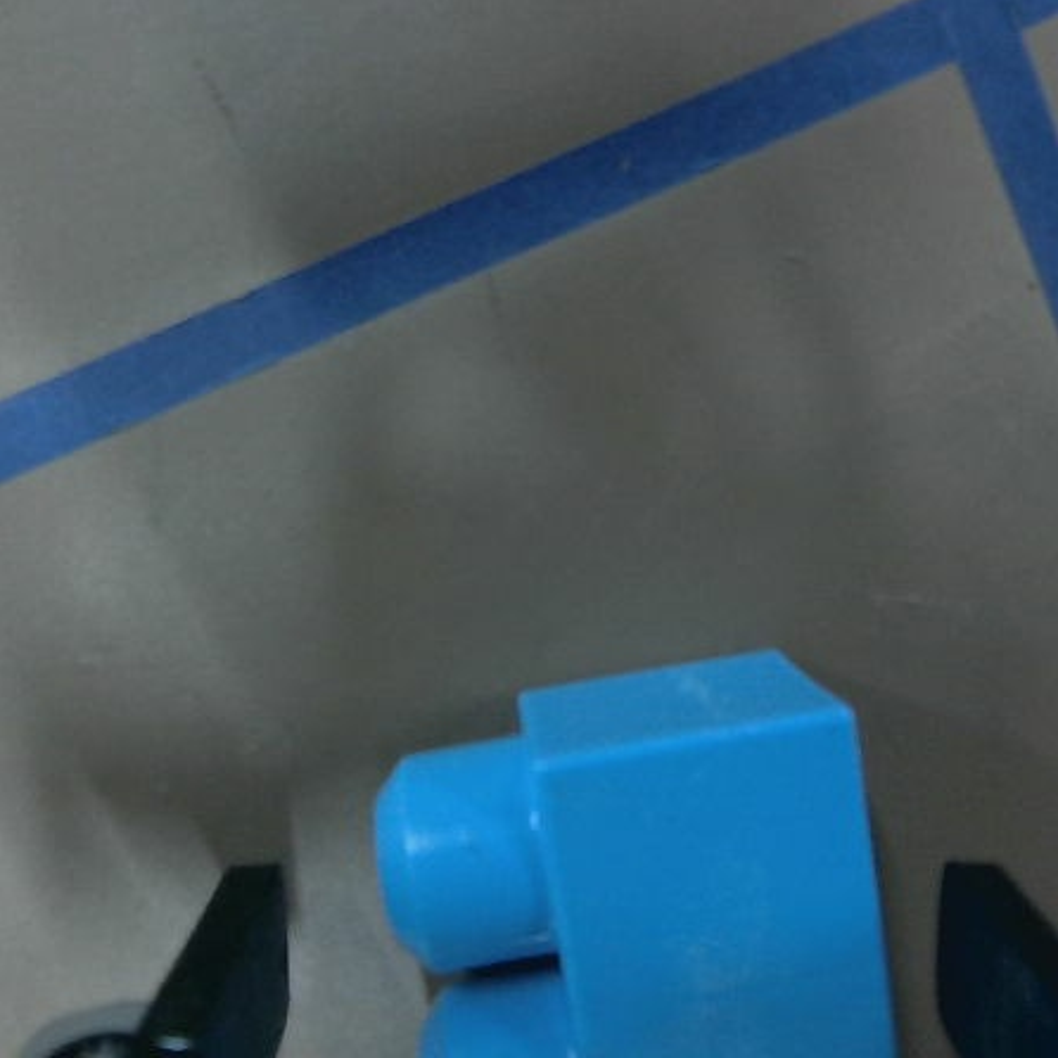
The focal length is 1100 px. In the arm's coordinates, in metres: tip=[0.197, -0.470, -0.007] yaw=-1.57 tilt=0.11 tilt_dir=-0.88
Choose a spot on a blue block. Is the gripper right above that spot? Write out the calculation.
Blue block: at (663, 843)
Spot straight below the gripper: (620, 887)
Offset right in the picture ≈ 0.000 m
Offset up in the picture ≈ 0.019 m
Picture right, in the arm's axes = (cos(yaw), sin(yaw)) = (cos(-1.57), sin(-1.57)) = (0.001, -1.000)
Picture up, in the arm's axes = (-sin(yaw), cos(yaw)) = (1.000, 0.001)
Move = offset right × picture right + offset up × picture up = 0.000 × (0.001, -1.000) + 0.019 × (1.000, 0.001) = (0.019, 0.000) m
New position = tip + move = (0.197, -0.470) + (0.019, 0.000) = (0.216, -0.470) m
Distance to move = √(0.019² + 0.000²) = 0.019 m
Lined up (within 0.02 m)? 0.019 < 0.02, so yes
